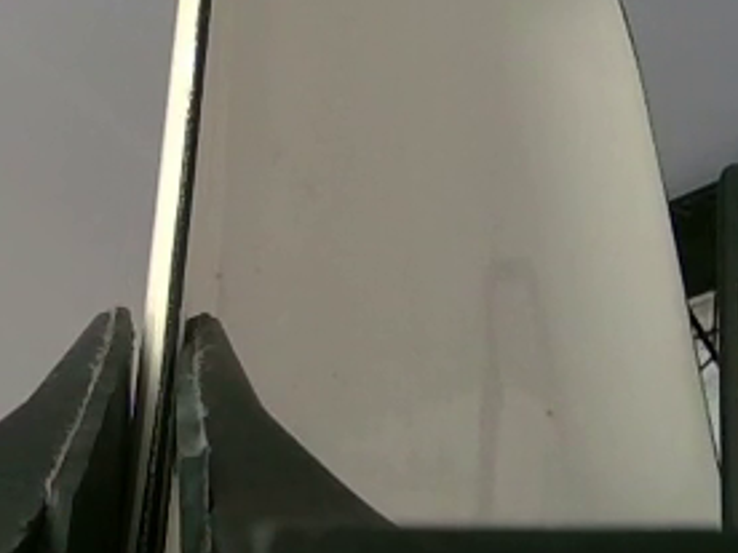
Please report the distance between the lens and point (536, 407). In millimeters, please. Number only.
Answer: 243
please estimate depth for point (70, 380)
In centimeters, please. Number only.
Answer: 11.4
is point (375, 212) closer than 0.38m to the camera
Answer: yes
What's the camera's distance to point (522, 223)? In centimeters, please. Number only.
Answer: 26.2
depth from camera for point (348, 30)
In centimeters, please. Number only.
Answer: 23.3
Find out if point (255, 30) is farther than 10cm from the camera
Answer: yes
